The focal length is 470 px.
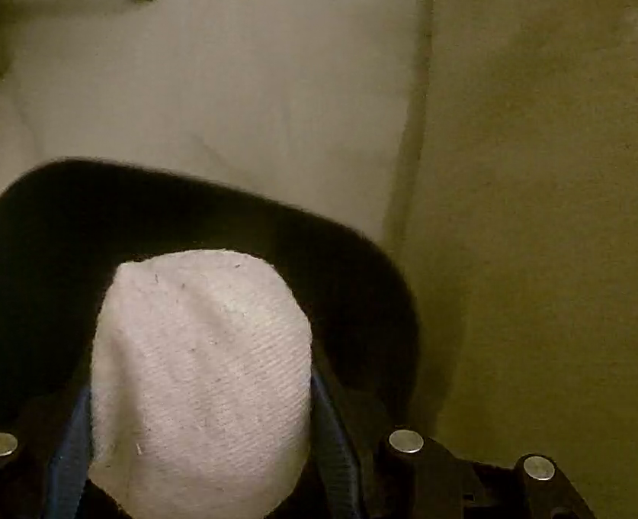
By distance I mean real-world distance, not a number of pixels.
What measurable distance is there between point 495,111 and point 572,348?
0.429ft

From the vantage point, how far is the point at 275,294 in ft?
0.355

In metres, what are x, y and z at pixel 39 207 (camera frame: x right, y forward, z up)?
(-0.137, 0.201, 0.025)

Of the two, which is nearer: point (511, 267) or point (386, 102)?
point (511, 267)

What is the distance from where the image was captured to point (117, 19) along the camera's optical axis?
1.783 feet

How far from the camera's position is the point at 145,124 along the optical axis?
20.04 inches

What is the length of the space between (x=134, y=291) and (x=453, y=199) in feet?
0.621

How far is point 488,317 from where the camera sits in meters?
0.165

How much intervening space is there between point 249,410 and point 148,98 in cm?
51.6

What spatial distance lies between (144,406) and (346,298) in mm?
117

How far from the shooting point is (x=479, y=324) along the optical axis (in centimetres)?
17.1

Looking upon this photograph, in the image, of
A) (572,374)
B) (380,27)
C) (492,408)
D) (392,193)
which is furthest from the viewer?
(380,27)

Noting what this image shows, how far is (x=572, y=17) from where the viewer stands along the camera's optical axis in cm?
14.1

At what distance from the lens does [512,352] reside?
0.142 meters

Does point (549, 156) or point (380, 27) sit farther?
point (380, 27)

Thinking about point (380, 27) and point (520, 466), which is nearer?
point (520, 466)

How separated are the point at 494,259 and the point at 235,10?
51.9cm

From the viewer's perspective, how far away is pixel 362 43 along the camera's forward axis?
20.85 inches

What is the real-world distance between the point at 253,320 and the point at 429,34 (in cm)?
54.4

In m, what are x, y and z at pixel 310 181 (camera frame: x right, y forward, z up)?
(-0.008, 0.494, 0.082)

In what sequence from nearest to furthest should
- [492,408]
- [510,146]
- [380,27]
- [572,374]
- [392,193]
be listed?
[572,374], [492,408], [510,146], [392,193], [380,27]

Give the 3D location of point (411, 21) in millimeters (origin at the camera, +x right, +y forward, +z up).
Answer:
(133, 537, 294)

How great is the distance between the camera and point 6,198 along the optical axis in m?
0.191
